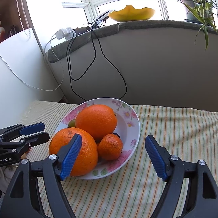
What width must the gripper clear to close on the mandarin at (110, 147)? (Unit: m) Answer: 0.034
